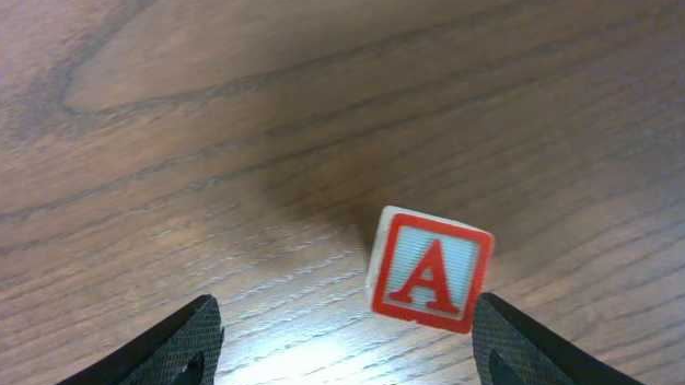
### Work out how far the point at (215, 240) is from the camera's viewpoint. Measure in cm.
The camera is separated from the point at (215, 240) by 13 centimetres.

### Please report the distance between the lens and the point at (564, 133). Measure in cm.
Looking through the camera, the point at (564, 133) is about 13 centimetres away.

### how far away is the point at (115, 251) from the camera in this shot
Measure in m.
The distance from the camera to the point at (115, 251) is 0.13 metres.

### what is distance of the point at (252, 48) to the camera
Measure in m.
Along the camera's viewing axis, the point at (252, 48) is 0.13 metres out.

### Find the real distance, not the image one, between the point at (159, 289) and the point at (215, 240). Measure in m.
Going straight from the point at (159, 289) to the point at (215, 240) covers 0.03 metres.

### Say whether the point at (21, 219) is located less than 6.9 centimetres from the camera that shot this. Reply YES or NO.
NO

